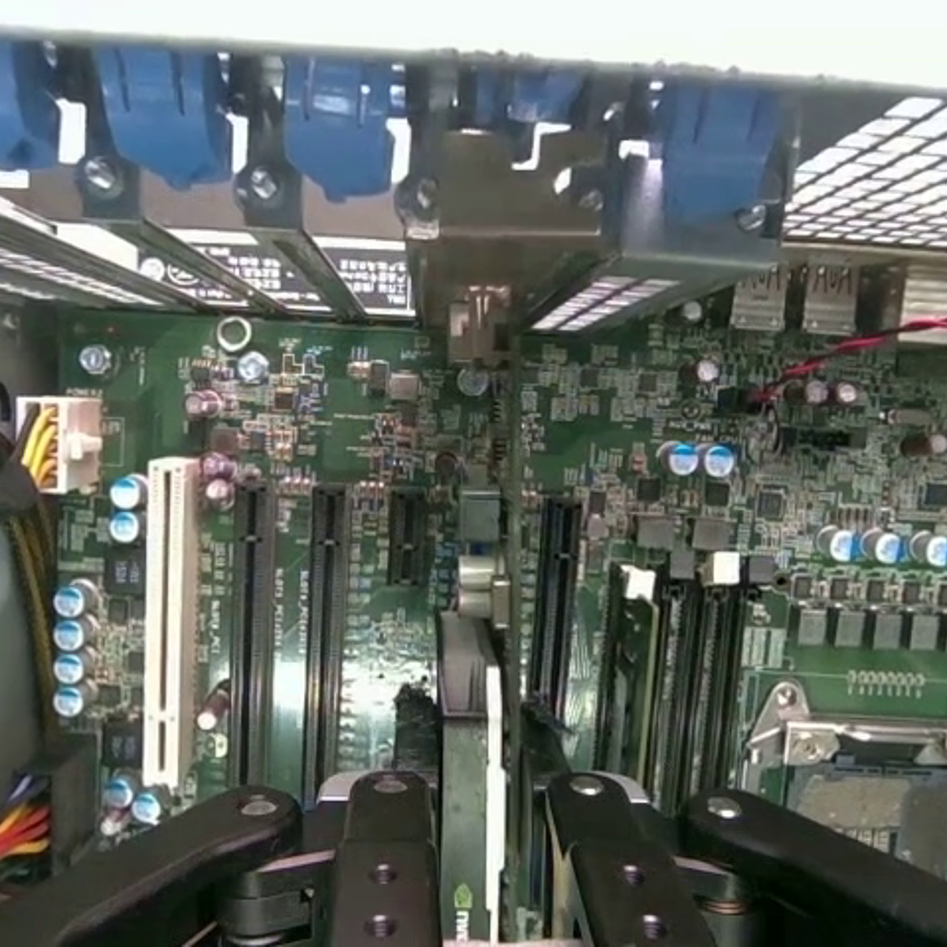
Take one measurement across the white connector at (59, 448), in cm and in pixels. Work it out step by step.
Real size ≈ 2.3 cm
Edges: (59, 396), (59, 493)
Size in pixels = 493 - 396 = 97 px
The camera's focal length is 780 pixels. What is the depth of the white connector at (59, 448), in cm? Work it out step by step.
Distance from the camera = focal length × real size / size in pixels = 780 × 2.3 / 97 = 18.5 cm
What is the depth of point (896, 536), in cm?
20.6
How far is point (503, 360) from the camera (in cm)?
20.5
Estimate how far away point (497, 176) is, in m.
0.097
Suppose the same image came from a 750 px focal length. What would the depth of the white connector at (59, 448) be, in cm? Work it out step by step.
Distance from the camera = focal length × real size / size in pixels = 750 × 2.3 / 97 = 17.8 cm
